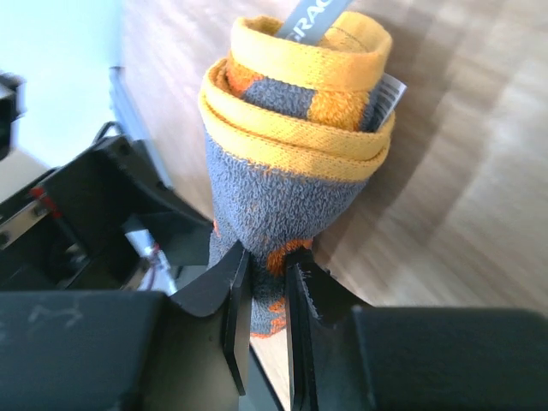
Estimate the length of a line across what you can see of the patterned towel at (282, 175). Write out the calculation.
Physical size ≈ 5.6 cm
Edge pixels: (211, 179), (375, 170)
Apparent size = √((375 − 211)² + (179 − 170)²) = 164 px
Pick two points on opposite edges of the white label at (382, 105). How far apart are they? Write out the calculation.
Physical size ≈ 1.8 cm
Edge pixels: (373, 124), (396, 78)
Apparent size = √((396 − 373)² + (124 − 78)²) = 51 px
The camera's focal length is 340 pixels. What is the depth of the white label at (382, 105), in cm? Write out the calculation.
Depth = focal length × physical size / apparent size = 340 × 1.8 / 51 = 12.0 cm
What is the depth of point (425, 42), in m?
0.111
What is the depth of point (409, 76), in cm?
11.8
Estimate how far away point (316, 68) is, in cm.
9.0
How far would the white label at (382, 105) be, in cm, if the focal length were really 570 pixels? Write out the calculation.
Depth = focal length × physical size / apparent size = 570 × 1.8 / 51 = 20.1 cm
